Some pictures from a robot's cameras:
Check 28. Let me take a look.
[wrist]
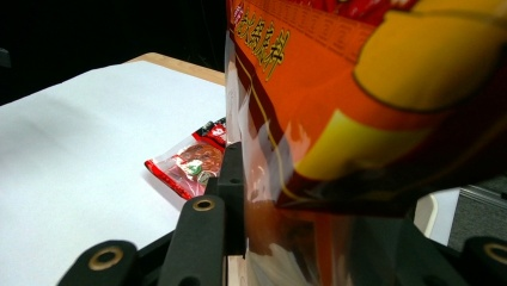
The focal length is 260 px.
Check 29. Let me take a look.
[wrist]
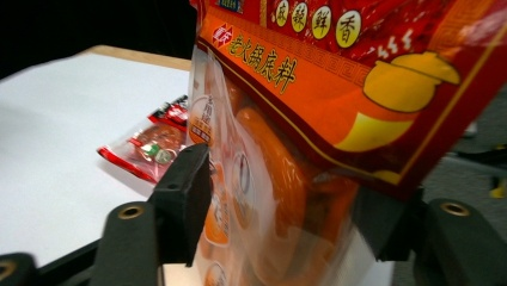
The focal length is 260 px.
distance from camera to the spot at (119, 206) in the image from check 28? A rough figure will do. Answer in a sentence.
The spot at (119, 206) in the image from check 28 sits about 323 mm away.
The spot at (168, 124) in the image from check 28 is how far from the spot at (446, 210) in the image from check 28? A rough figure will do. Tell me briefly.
About 409 mm apart.
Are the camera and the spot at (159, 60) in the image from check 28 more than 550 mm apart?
Yes.
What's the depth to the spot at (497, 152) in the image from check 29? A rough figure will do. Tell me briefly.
I'd estimate 1003 mm.
